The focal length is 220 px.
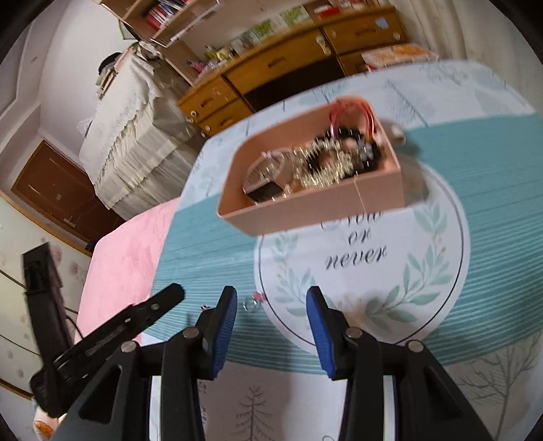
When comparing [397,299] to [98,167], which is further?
[98,167]

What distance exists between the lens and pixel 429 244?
0.435ft

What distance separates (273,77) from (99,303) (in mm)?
1444

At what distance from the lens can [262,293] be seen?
7.71 inches

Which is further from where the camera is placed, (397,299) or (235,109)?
(235,109)

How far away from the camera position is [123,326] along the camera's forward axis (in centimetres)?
10.4

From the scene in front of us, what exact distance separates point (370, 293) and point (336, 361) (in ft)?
0.31

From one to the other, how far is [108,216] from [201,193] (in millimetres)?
3174

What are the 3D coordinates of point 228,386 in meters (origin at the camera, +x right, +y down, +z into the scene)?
(-0.042, 0.159, 0.158)

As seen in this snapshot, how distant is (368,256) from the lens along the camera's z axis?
0.519ft

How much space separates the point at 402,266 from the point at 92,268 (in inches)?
73.55

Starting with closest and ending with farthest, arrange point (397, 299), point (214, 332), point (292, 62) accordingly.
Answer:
point (214, 332), point (397, 299), point (292, 62)

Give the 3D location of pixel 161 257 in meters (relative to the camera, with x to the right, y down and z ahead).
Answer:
(-0.196, 0.062, 0.342)

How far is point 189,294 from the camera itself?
25.3cm

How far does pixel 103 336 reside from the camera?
91 mm

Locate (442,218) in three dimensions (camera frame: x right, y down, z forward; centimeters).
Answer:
(14.0, -0.5, 13.5)

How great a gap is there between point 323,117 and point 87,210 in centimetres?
340.9

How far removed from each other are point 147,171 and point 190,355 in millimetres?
1586

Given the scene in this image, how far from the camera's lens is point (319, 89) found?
0.34 metres

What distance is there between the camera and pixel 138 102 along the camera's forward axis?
0.98 metres

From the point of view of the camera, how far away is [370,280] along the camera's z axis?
148mm

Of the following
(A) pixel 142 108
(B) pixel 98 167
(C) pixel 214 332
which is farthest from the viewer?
(B) pixel 98 167

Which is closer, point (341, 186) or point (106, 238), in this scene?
point (341, 186)
